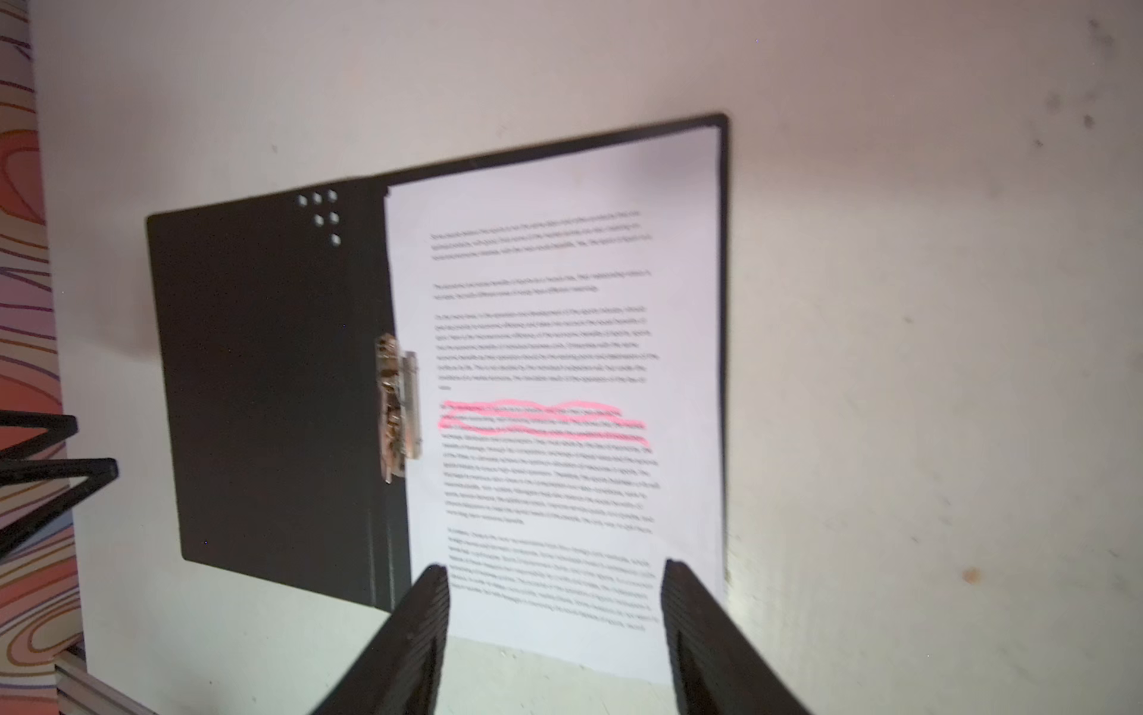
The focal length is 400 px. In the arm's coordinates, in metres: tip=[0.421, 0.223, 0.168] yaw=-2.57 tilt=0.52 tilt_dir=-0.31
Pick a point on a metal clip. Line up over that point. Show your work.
Metal clip: pixel (397, 409)
Going straight down, the gripper lands at: (636, 427)
Error right in the image ≈ -0.172 m
Error up in the image ≈ 0.000 m
Image right, in the arm's axes = (cos(yaw), sin(yaw)) = (cos(-2.57), sin(-2.57)) = (-0.841, -0.541)
Image up, in the arm's axes = (-sin(yaw), cos(yaw)) = (0.541, -0.841)
Move = error right · image right + error up · image up = -0.172 · (-0.841, -0.541) + 0.000 · (0.541, -0.841) = (0.145, 0.093) m
Target = tip + move = (0.421, 0.223) + (0.145, 0.093) = (0.566, 0.316) m
Distance to move = √(0.145² + 0.093²) = 0.172 m
Lined up before the move (within 0.02 m)? 0.172 ≥ 0.02, so no
